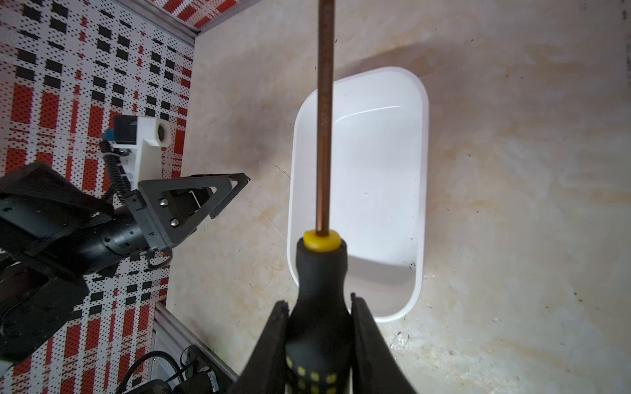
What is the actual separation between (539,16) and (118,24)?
828mm

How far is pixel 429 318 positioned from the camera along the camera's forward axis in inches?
9.68

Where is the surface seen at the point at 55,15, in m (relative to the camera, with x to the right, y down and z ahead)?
(-0.562, -0.364, 0.478)

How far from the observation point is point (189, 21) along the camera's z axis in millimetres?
606

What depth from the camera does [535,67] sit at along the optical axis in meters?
0.204

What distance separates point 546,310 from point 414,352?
0.130m

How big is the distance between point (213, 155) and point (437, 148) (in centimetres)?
49.6

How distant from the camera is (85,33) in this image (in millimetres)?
515

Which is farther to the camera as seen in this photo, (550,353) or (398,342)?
(398,342)

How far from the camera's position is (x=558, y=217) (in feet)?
0.628

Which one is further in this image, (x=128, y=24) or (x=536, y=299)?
(x=128, y=24)

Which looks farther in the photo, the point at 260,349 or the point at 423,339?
the point at 423,339

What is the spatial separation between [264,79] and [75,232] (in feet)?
1.218

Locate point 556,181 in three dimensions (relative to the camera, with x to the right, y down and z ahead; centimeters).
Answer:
(21.2, -1.2, 19.3)

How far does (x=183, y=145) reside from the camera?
0.650m

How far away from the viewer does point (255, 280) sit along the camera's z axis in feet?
1.389

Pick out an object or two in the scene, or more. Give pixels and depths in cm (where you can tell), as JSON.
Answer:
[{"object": "bin", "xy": [376, 170], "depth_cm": 29.0}, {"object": "screwdriver", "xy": [319, 265]}]

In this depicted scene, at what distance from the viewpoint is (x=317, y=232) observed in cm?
8.0
